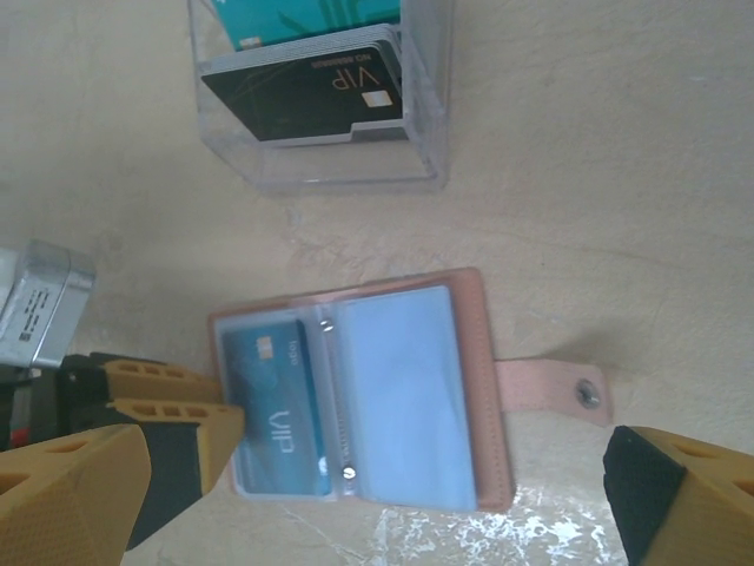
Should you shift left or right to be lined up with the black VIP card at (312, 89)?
left
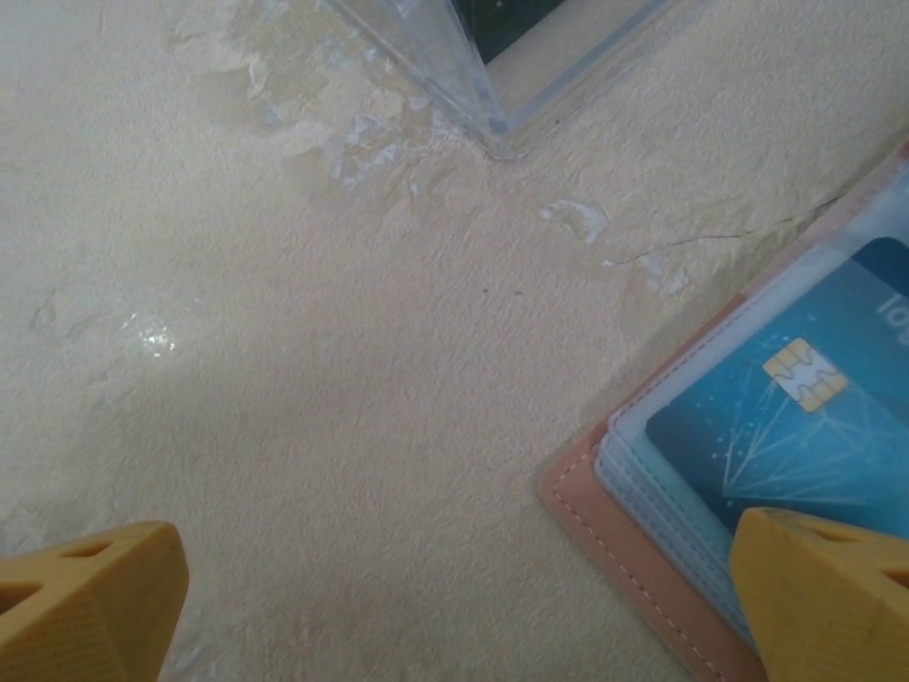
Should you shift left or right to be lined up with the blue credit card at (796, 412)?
right
